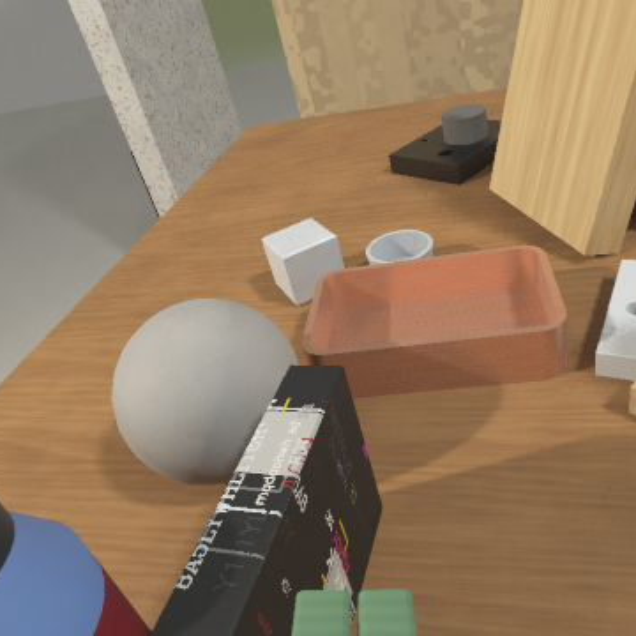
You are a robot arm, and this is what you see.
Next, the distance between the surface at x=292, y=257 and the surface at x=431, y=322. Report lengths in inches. 3.1 in
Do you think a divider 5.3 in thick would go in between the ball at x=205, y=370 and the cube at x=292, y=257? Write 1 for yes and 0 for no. 0
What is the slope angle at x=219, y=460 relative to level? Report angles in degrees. 83 degrees
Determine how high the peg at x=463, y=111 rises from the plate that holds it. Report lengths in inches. 0.7 in
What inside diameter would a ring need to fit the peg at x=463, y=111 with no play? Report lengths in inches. 1.2 in
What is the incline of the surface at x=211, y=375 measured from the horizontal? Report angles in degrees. 48 degrees
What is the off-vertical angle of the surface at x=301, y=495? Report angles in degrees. 1 degree
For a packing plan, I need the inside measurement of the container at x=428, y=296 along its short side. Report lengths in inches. 2.3 in
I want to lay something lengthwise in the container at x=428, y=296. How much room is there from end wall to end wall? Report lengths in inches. 3.9 in
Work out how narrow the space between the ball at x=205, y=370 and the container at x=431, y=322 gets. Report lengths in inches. 0.4 in
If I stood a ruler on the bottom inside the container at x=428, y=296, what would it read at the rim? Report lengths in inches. 0.8 in
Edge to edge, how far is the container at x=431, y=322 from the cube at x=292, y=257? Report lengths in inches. 0.8 in
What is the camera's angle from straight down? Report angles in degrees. 57 degrees
